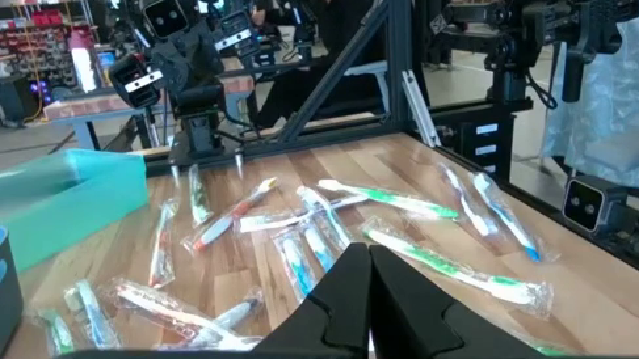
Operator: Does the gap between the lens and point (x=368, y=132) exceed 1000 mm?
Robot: No
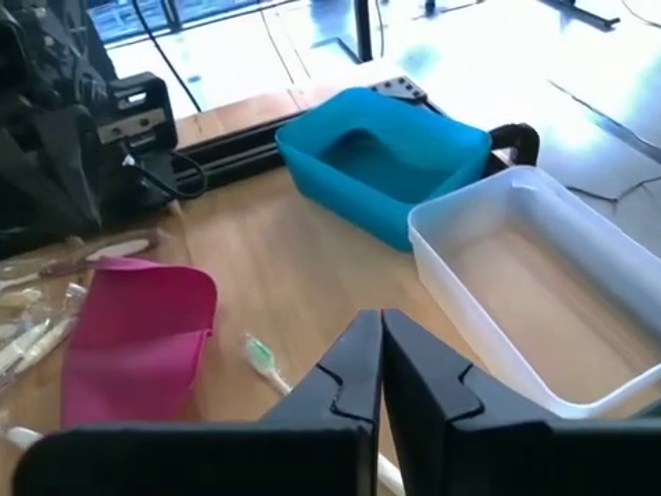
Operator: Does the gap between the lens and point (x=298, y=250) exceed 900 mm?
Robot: No
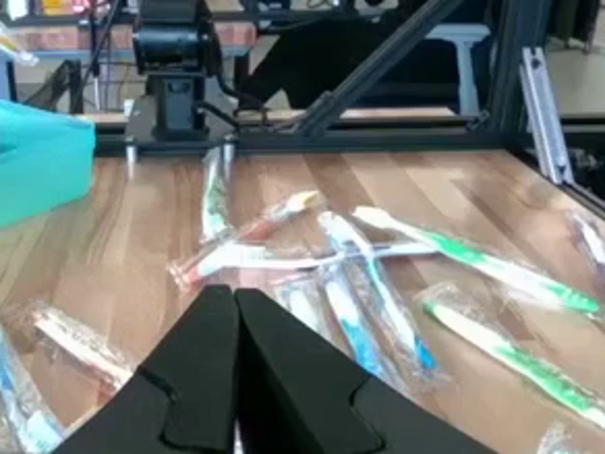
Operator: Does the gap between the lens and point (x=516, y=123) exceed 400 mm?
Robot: Yes
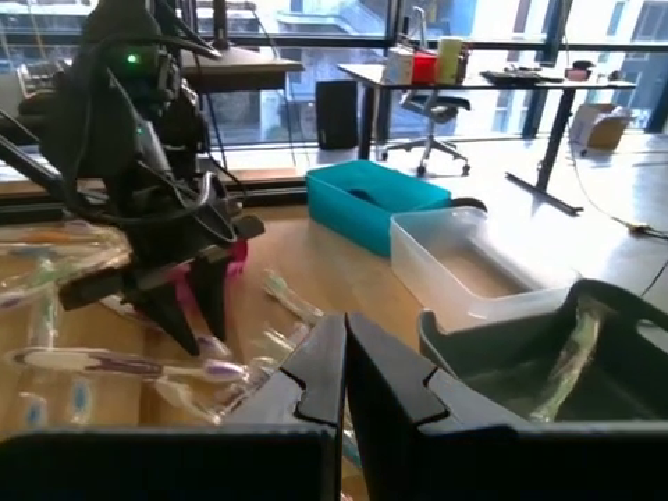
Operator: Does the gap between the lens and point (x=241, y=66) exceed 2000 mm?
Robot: No
